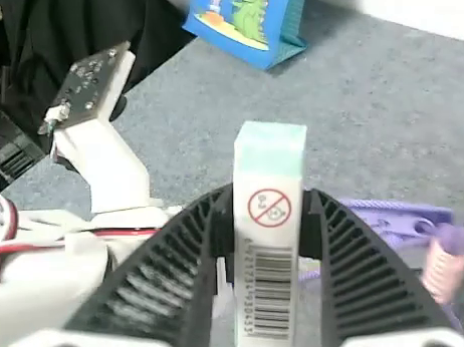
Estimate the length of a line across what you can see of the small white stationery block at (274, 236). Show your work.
True size ≈ 1.8 cm
Opposite edges: (234, 235), (299, 238)
Size in the image = sqrt((299 - 234)^2 + (238 - 235)^2) = 65 px
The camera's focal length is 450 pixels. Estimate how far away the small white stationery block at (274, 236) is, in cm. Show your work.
Depth = focal length * true size / size in the image = 450 * 1.8 / 65 = 12.5 cm
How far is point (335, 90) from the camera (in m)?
0.578
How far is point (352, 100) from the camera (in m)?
0.558
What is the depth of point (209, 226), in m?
0.111
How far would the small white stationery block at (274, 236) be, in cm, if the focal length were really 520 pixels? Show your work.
Depth = focal length * true size / size in the image = 520 * 1.8 / 65 = 14.4 cm
